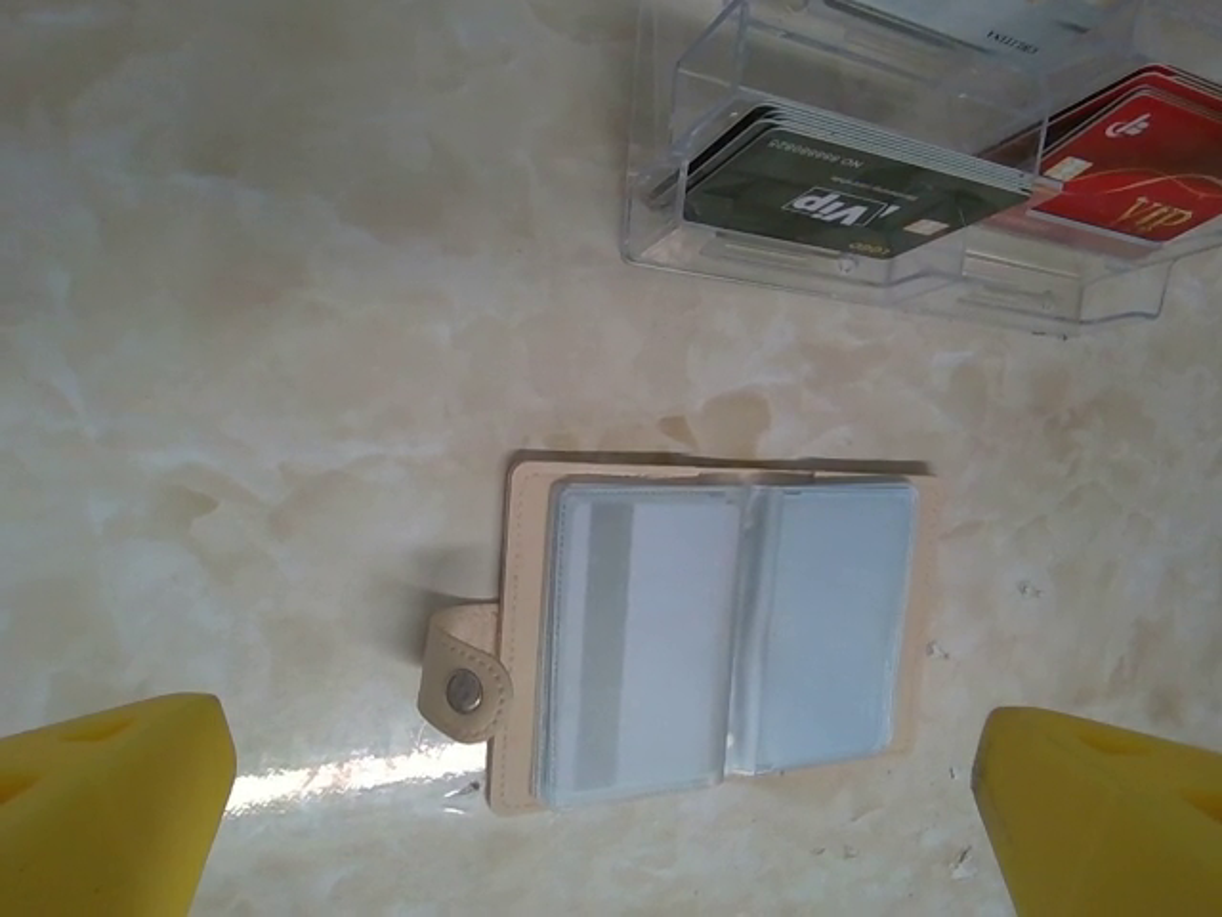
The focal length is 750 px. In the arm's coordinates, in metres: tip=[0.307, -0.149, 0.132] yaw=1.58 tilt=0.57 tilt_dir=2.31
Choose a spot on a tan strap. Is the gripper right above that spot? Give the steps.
Tan strap: pixel (464, 682)
Going straight down, the gripper lands at: (414, 556)
Error right in the image ≈ 0.005 m
Error up in the image ≈ -0.025 m
Image right, in the arm's axes = (cos(yaw), sin(yaw)) = (cos(1.58), sin(1.58)) = (-0.009, 1.000)
Image up, in the arm's axes = (-sin(yaw), cos(yaw)) = (-1.000, -0.009)
Move = error right × image right + error up × image up = 0.005 × (-0.009, 1.000) + (-0.025) × (-1.000, -0.009) = (0.025, 0.005) m
Target = tip + move = (0.307, -0.149) + (0.025, 0.005) = (0.332, -0.144) m
Distance to move = √(0.025² + 0.005²) = 0.025 m
Lined up (within 0.02 m)? 0.025 ≥ 0.02, so no
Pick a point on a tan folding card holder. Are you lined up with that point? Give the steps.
Tan folding card holder: pixel (701, 621)
Going straight down, the gripper lands at: (414, 556)
Error right in the image ≈ 0.084 m
Error up in the image ≈ -0.025 m
Image right, in the arm's axes = (cos(yaw), sin(yaw)) = (cos(1.58), sin(1.58)) = (-0.009, 1.000)
Image up, in the arm's axes = (-sin(yaw), cos(yaw)) = (-1.000, -0.009)
Move = error right × image right + error up × image up = 0.084 × (-0.009, 1.000) + (-0.025) × (-1.000, -0.009) = (0.024, 0.084) m
Target = tip + move = (0.307, -0.149) + (0.024, 0.084) = (0.331, -0.065) m
Distance to move = √(0.024² + 0.084²) = 0.087 m
Lined up (within 0.02 m)? 0.087 ≥ 0.02, so no
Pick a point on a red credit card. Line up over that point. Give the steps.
Red credit card: pixel (1138, 170)
Going straight down, the gripper lands at: (414, 556)
Error right in the image ≈ 0.196 m
Error up in the image ≈ 0.109 m
Image right, in the arm's axes = (cos(yaw), sin(yaw)) = (cos(1.58), sin(1.58)) = (-0.009, 1.000)
Image up, in the arm's axes = (-sin(yaw), cos(yaw)) = (-1.000, -0.009)
Move = error right × image right + error up × image up = 0.196 × (-0.009, 1.000) + 0.109 × (-1.000, -0.009) = (-0.111, 0.195) m
Target = tip + move = (0.307, -0.149) + (-0.111, 0.195) = (0.196, 0.046) m
Distance to move = √((-0.111)² + 0.195²) = 0.224 m
Already lined up (within 0.02 m)? 0.224 ≥ 0.02, so no
